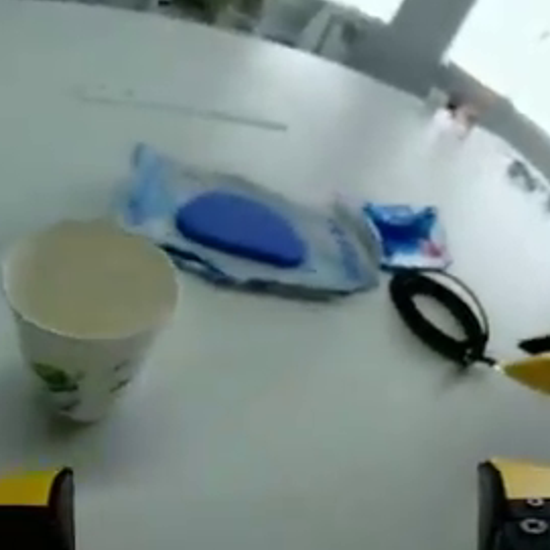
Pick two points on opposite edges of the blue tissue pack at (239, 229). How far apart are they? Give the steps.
Actual span ≈ 21.5 cm
Opposite edges: (120, 196), (378, 269)
Span in the image = sqrt((378 - 120)^2 + (269 - 196)^2) = 268 px
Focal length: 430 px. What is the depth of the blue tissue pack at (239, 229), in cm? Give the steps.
Depth = focal length * actual span / span in the image = 430 * 21.5 / 268 = 34.5 cm
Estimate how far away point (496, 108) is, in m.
2.191
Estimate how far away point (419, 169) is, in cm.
70.5
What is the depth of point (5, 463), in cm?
16.4
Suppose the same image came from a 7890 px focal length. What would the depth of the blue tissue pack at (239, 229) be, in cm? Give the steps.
Depth = focal length * actual span / span in the image = 7890 * 21.5 / 268 = 633.0 cm
